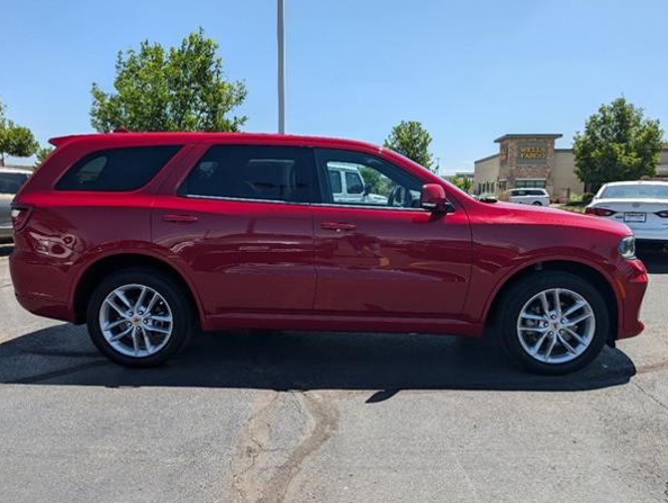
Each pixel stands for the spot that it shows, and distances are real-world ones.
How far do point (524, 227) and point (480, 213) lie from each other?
344 mm

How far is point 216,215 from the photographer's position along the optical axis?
413 centimetres

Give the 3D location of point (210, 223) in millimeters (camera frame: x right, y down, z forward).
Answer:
(-955, -218, 4117)

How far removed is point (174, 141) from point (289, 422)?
8.04ft

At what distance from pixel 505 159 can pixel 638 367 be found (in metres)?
53.9

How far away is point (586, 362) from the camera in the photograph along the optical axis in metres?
4.18

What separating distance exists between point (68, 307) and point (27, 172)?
8.83 metres

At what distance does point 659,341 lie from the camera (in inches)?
200

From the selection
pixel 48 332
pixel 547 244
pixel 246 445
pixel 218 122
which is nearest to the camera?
pixel 246 445

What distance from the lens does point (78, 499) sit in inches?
101

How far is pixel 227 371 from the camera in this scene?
4.27 m

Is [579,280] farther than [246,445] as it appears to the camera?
Yes

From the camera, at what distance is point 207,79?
18.1 meters

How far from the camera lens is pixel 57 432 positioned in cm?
326

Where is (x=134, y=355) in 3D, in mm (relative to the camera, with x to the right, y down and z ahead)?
(-1616, 838, 4290)

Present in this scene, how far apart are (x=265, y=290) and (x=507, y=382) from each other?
2.00 m

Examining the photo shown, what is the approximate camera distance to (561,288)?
161 inches

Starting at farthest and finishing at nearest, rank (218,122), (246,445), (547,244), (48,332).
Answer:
(218,122) > (48,332) > (547,244) > (246,445)

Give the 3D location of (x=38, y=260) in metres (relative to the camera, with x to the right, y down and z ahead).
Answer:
(-2.39, 0.07, 4.30)

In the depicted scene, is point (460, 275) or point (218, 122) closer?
point (460, 275)

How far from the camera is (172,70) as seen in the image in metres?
17.5

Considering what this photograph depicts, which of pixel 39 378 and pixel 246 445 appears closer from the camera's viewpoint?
pixel 246 445

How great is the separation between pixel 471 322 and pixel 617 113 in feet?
158
